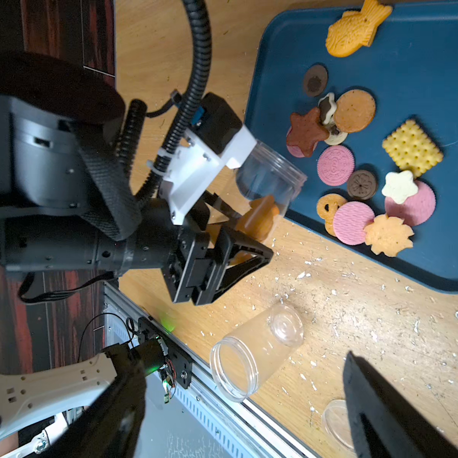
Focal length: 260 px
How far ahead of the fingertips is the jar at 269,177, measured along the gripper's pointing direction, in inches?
6.2 in.

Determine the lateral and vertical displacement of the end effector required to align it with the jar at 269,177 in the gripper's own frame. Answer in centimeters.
Right by 2.3 cm; up by 2.3 cm.

